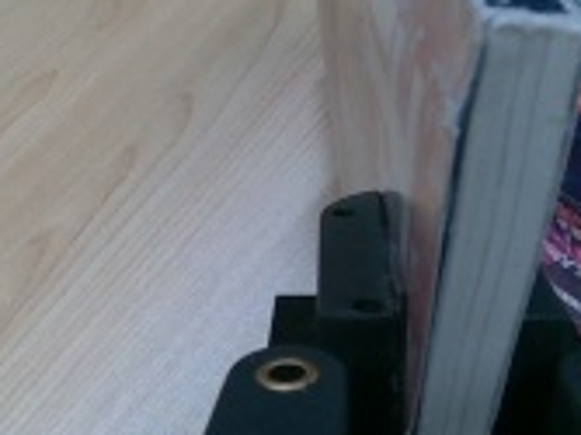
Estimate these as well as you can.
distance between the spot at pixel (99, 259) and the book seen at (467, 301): 9.0 in
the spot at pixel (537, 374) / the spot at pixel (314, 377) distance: 1.0 in
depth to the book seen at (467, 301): 2.6 in
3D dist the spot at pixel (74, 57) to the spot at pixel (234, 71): 2.8 in
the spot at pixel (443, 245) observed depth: 2.6 in
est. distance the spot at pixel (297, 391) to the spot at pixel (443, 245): 0.8 in
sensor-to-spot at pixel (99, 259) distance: 11.0 in
